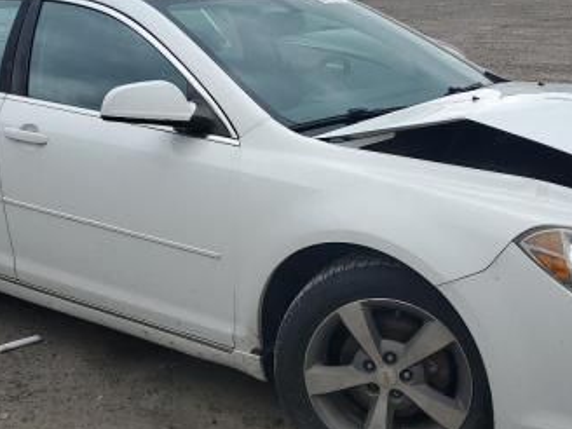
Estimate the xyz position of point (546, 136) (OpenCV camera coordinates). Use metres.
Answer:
(0.83, -0.25, 2.94)

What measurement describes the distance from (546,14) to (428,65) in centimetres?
2224

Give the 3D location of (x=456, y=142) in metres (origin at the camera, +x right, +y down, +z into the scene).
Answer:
(0.57, -0.24, 3.13)

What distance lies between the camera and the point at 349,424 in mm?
3079

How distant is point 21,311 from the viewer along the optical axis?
4.61m

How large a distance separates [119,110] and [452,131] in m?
1.13

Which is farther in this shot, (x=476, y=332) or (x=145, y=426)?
(x=145, y=426)

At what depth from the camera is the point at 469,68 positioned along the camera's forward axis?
4239mm

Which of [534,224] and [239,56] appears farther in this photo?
[239,56]

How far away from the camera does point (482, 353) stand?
2.67 m

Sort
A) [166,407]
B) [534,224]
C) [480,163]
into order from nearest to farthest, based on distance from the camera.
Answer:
[534,224]
[480,163]
[166,407]

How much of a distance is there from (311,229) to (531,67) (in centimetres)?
1143

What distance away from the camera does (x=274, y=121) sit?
318cm

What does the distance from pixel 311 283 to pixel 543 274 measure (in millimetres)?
772

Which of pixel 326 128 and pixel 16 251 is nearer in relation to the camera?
pixel 326 128

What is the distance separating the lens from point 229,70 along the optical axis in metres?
3.34

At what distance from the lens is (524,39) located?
1816 centimetres

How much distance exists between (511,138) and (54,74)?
1855 mm

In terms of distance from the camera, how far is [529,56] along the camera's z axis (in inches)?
589

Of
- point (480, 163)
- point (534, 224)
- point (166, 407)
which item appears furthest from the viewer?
point (166, 407)

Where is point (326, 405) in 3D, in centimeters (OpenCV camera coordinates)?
(14, 64, 308)

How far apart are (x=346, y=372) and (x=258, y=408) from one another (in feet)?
2.26

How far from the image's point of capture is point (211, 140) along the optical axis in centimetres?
323
